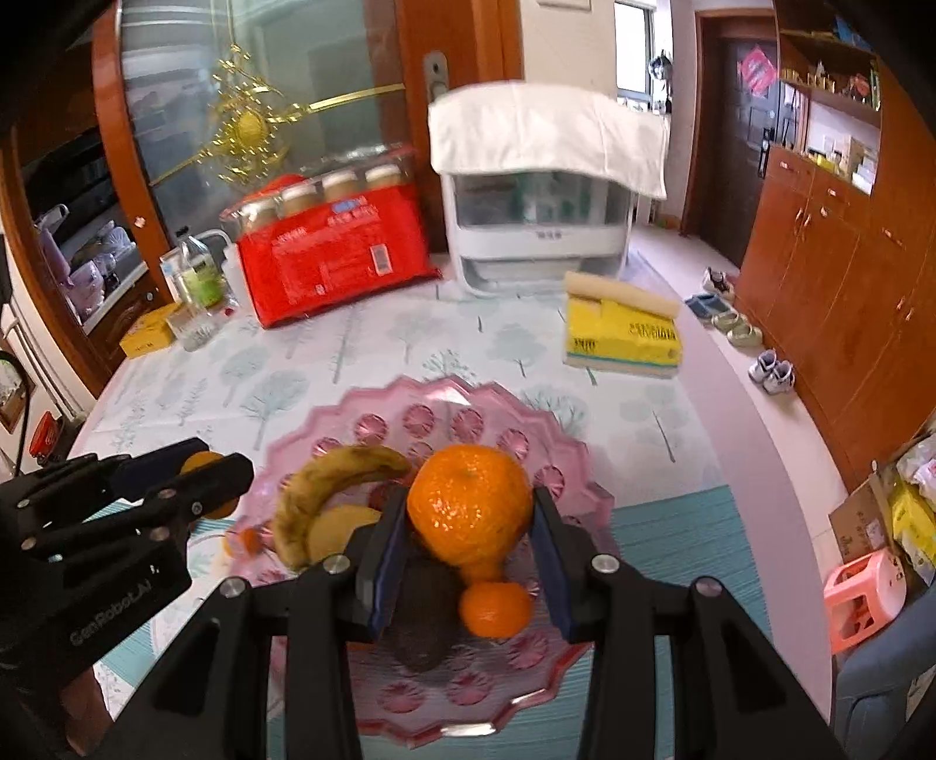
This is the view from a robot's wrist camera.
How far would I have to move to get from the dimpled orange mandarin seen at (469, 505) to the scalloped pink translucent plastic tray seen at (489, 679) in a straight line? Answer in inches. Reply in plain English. The straight-line distance between the dimpled orange mandarin seen at (469, 505) and the scalloped pink translucent plastic tray seen at (489, 679) is 6.0 inches.
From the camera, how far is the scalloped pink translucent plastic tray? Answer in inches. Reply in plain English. The scalloped pink translucent plastic tray appears at a camera distance of 6.6 inches.
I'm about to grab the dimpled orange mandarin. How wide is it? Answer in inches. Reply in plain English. From the image, the width of the dimpled orange mandarin is estimated at 1.4 inches.
